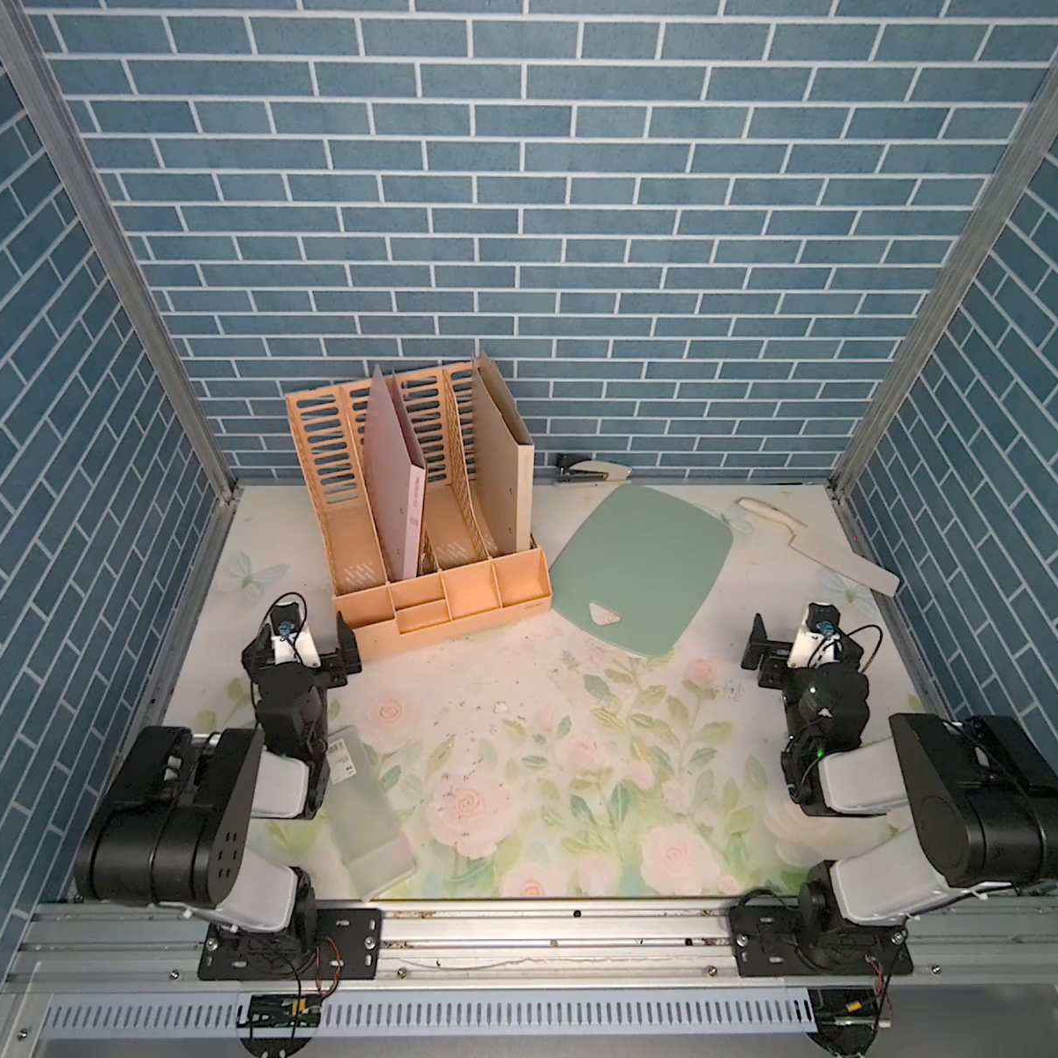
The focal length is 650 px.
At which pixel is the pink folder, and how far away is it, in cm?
(398, 511), 92.1 cm
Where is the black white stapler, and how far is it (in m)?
(569, 466), 1.223 m
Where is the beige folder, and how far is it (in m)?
(504, 484), 0.974 m
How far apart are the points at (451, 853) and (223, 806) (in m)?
0.429
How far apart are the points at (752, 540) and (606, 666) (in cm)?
38.3
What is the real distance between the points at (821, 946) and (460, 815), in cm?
43.2
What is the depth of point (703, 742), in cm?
91.7
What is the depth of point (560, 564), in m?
1.121
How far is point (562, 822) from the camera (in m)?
0.846
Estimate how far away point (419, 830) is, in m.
0.839
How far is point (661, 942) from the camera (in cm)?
76.6
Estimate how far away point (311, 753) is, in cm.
72.7
